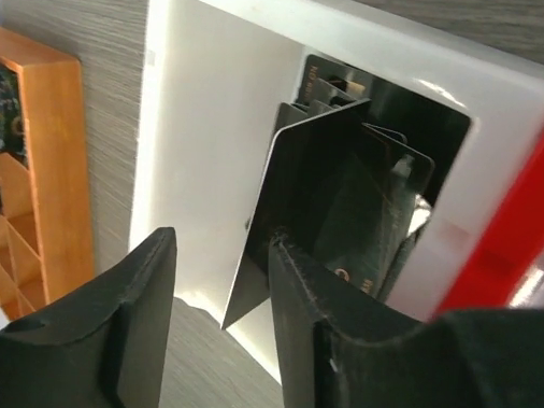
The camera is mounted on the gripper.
Query: Is the tray at (59, 167) on the gripper's right or left side?
[1] left
[2] right
Result: [1]
Query: gripper axis vs the white bin at (209, 59): inside 0.4 inches?
[1] No
[2] Yes
Result: [1]
